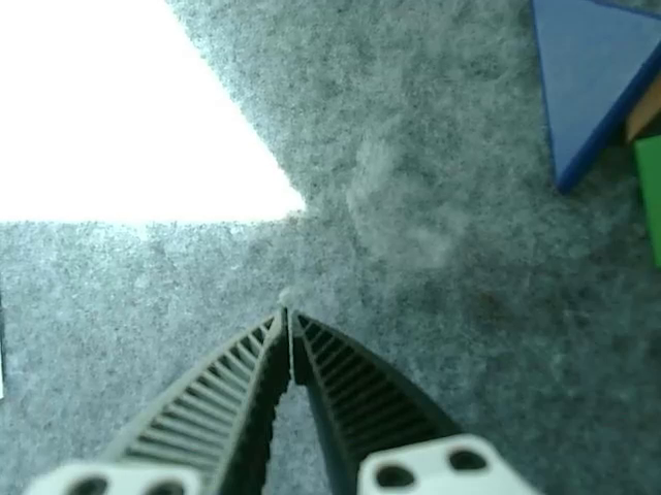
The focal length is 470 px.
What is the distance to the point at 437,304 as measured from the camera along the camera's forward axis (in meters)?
0.137

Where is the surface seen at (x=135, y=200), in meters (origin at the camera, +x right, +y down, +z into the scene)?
(-0.075, -0.019, 0.179)

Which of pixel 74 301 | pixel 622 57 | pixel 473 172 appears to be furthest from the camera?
pixel 74 301

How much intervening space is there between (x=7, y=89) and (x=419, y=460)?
23.9cm

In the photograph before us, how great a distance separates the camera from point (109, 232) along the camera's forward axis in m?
0.180

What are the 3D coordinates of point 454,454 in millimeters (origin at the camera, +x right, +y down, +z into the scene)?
(19, 32, 72)

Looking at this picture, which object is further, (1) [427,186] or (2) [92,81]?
(2) [92,81]

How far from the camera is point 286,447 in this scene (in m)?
0.143

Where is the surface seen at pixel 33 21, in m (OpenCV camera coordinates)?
(-0.138, -0.106, 0.215)

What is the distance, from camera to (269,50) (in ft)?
0.564

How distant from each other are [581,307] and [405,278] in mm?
48

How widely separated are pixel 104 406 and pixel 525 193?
0.158m

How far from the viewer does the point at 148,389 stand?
0.536 feet

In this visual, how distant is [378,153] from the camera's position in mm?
152

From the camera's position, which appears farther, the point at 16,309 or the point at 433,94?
the point at 16,309

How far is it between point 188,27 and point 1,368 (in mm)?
154

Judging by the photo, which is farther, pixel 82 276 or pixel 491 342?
pixel 82 276

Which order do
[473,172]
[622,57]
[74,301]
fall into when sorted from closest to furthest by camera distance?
1. [622,57]
2. [473,172]
3. [74,301]

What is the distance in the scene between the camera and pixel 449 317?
5.33 inches

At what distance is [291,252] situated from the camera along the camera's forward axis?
0.155 meters

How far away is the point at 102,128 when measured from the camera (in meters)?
0.190

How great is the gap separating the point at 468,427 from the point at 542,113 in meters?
0.092

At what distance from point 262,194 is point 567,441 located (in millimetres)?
117
